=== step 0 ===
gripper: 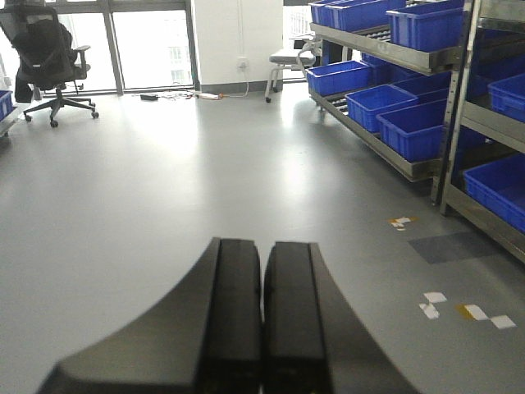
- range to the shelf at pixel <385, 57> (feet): 7.1
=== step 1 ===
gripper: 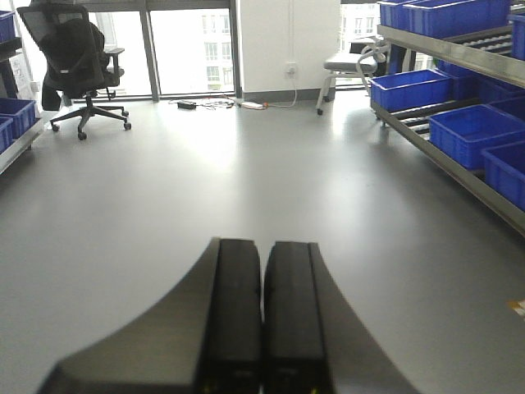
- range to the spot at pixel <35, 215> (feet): 7.0
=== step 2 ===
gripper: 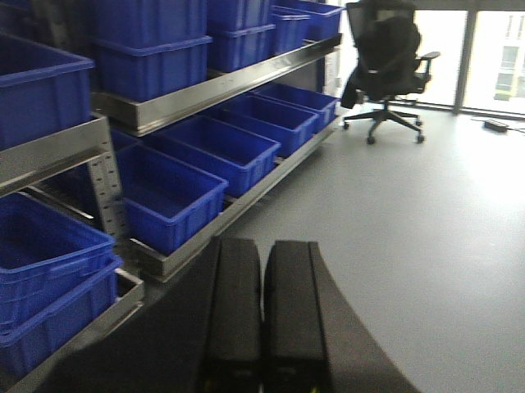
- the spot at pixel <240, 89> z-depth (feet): 5.1
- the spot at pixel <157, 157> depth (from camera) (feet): 5.5
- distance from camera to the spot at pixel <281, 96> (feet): 8.9
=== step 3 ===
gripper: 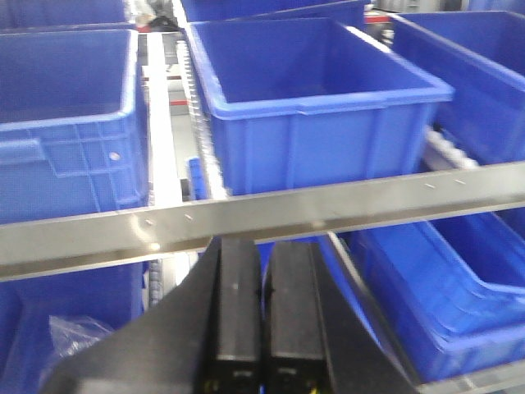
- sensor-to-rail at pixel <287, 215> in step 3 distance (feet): 2.1
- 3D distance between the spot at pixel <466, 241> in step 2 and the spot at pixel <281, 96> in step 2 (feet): 4.6
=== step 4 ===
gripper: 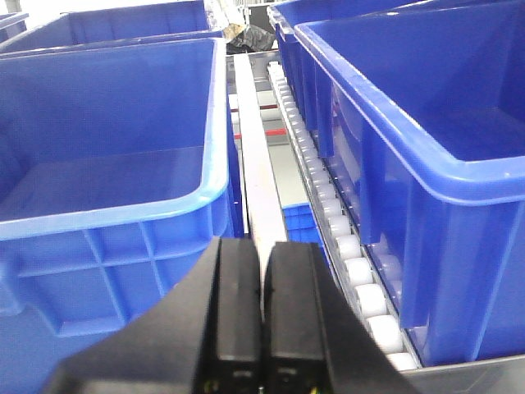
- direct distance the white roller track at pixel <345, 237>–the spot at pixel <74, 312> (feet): 0.9
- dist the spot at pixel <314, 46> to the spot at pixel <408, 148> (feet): 0.9
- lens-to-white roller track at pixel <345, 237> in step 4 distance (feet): 1.4
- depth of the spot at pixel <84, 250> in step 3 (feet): 1.9
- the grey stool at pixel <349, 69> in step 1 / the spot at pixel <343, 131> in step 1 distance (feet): 1.8
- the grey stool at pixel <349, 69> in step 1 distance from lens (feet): 10.5
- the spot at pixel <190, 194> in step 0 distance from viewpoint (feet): 7.4
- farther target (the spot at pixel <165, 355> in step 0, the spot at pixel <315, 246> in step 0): spot at pixel <315, 246> in step 0
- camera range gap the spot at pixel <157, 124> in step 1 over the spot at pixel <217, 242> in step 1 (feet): 10.8
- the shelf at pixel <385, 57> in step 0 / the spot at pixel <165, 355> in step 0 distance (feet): 7.6
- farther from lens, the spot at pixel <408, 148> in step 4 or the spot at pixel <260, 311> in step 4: spot at pixel <408, 148> in step 4
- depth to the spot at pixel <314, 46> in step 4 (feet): 1.5
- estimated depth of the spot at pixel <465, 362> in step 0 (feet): 4.1
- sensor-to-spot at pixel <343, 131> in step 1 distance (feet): 9.9
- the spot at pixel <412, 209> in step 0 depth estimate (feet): 6.6
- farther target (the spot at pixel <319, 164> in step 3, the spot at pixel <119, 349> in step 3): spot at pixel <319, 164> in step 3
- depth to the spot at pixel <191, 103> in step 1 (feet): 12.5
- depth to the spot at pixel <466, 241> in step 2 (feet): 6.4
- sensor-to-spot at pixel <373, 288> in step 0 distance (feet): 5.0
